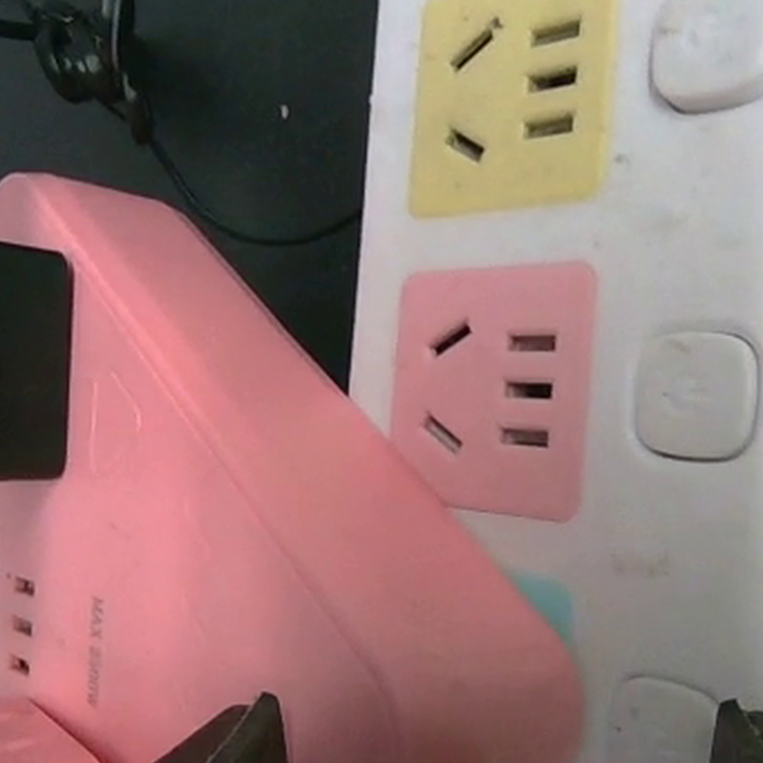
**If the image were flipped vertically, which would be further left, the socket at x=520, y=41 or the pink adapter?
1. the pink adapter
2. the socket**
1.

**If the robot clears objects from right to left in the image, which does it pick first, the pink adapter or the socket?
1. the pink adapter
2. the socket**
2.

